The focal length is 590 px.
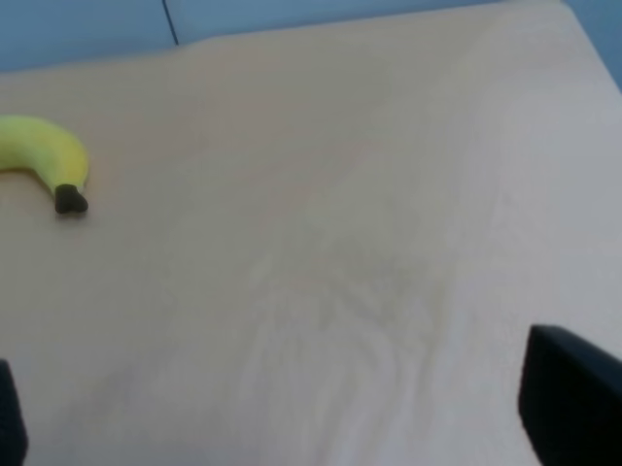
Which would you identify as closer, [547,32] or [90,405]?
[90,405]

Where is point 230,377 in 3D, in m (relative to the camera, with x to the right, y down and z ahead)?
(-0.062, 0.095, 0.430)

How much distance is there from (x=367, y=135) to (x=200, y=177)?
0.544ft

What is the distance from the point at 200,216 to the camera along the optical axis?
1.744 feet

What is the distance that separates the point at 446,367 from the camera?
42.3cm

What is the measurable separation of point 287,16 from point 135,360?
1.508 ft

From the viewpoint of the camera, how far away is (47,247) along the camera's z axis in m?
0.523

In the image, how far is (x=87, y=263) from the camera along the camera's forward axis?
0.508 meters

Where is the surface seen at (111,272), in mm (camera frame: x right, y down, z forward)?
(-171, 23, 500)

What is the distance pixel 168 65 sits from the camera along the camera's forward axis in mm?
682

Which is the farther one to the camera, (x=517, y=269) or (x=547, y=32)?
(x=547, y=32)

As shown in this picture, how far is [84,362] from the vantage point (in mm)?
447

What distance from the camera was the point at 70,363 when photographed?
0.447 m

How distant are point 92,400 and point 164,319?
77mm

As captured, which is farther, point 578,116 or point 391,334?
point 578,116

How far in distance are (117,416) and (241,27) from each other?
0.488m

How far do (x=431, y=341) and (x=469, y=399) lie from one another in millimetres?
50

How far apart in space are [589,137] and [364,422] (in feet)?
1.137

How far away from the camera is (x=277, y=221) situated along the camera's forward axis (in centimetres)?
52.0

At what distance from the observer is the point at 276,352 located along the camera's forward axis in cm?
44.0

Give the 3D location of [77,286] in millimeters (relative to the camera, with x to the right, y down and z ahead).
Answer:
(-197, 34, 493)
